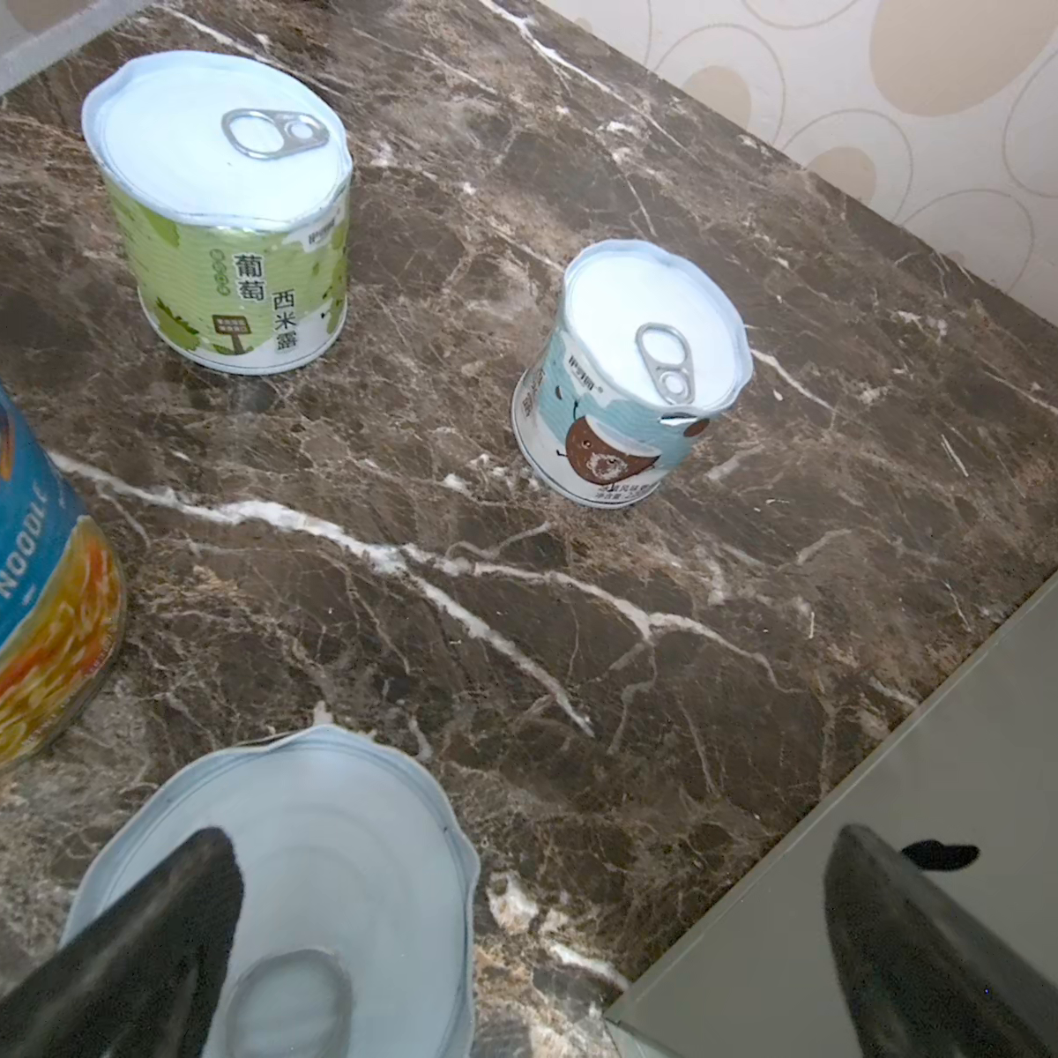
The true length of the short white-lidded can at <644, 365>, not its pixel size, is 9.5 centimeters.
